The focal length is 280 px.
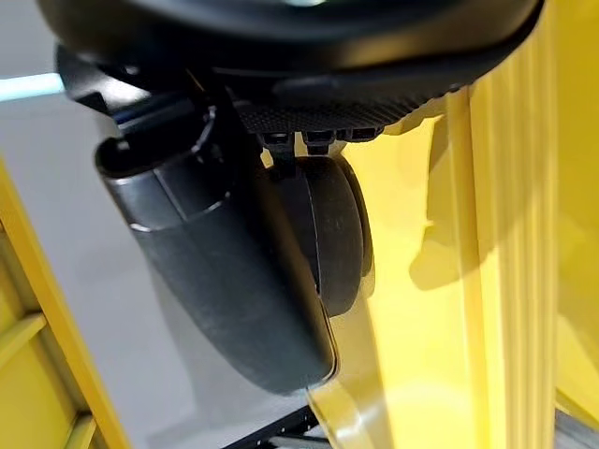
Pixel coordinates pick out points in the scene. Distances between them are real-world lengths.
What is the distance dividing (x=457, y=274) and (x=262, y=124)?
0.107 meters

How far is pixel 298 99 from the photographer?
61 mm

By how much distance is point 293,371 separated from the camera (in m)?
0.079

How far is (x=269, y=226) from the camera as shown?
63mm

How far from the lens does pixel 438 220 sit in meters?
0.125

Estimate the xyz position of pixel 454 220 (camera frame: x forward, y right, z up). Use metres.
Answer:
(0.120, 0.066, 0.006)

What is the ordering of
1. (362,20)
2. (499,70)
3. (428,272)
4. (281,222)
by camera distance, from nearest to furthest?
(362,20), (281,222), (499,70), (428,272)

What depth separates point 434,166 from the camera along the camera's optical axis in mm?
119

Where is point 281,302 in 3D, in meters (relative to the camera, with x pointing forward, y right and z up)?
(0.068, -0.004, -0.017)

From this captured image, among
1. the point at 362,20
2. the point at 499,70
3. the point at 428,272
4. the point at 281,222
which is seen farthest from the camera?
the point at 428,272

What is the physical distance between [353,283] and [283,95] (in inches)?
5.37

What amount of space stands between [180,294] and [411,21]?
69mm

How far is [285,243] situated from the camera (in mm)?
68

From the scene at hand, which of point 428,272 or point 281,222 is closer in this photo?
point 281,222

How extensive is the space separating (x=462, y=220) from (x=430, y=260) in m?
0.027

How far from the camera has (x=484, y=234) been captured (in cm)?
11.2

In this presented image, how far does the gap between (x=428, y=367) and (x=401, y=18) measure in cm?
17.4

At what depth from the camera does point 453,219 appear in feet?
0.392

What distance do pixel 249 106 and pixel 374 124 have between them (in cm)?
3.5

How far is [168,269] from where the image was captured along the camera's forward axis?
0.061 m

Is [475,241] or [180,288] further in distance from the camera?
[475,241]

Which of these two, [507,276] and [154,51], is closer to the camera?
[154,51]

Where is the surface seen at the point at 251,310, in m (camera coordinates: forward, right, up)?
(0.066, -0.011, -0.018)
